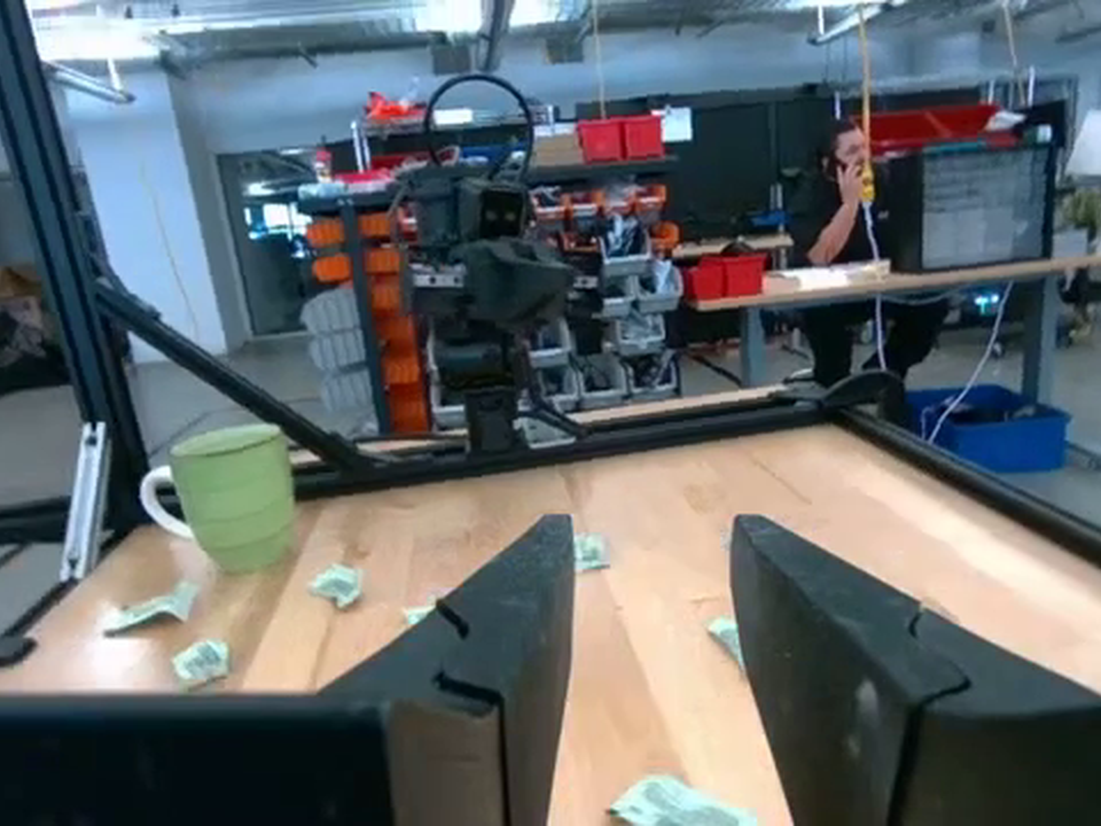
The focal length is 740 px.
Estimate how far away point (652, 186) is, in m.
2.27
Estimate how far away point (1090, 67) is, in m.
4.88
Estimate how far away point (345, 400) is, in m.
2.70
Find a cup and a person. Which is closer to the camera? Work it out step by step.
Cup: at (235, 496), depth ≈ 56.6 cm
Person: at (845, 212), depth ≈ 263.8 cm
Compare the depths: 56.6 < 263.8
Closer to the camera: cup
